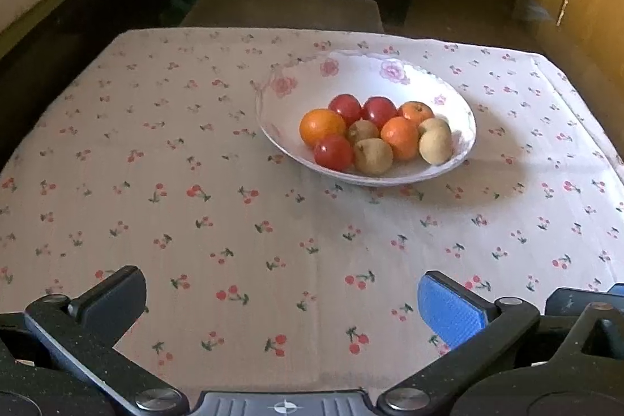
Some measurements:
quick one: in the image, would the white floral bowl near (300, 86) go down or up to get to the red tomato near (334, 153)?
Answer:
down
Based on the image, is the red tomato near (334, 153) less than 2 inches across? Yes or no?
Answer:
yes
